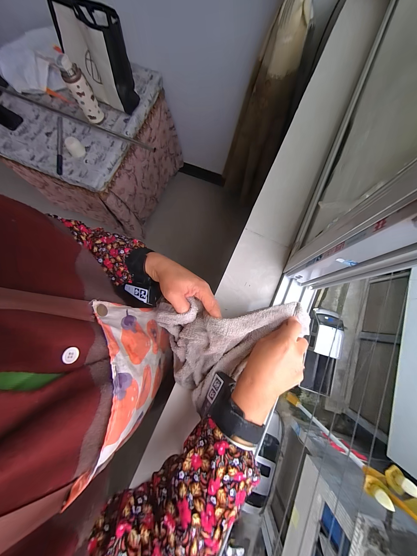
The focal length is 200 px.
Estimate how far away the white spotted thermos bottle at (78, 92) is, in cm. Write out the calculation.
Edges: (59, 54), (102, 122)
Actual size ≈ 32.5 cm
Size in pixels = √((102 - 59)² + (122 - 54)²) = 80 px
Distance from the camera = focal length · actual size / size in pixels = 200 · 32.5 / 80 = 81.2 cm
